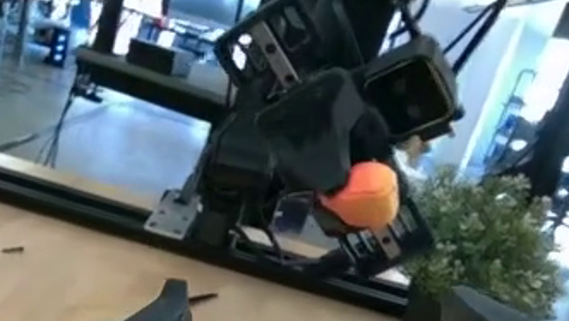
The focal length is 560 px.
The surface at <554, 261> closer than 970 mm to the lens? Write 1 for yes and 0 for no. 1
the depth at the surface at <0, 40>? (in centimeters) about 501.6 cm
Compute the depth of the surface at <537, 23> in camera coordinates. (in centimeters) about 496.0 cm
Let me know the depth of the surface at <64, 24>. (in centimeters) about 575.0 cm
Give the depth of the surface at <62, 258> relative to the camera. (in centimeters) about 58.1 cm
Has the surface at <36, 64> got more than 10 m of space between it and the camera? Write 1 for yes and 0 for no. 0
